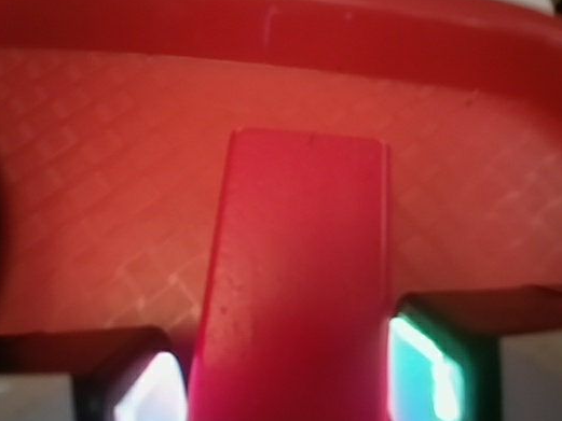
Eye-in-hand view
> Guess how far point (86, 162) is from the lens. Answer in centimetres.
It's roughly 8.5 cm from the lens.
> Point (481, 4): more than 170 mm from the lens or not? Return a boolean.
False
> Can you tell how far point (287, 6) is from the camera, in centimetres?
Around 8.4 cm.
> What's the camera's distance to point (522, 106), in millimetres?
It's about 96 mm away.
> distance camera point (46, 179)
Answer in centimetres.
About 8.3 cm.
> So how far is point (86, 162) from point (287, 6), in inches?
Best guess: 2.4 in.
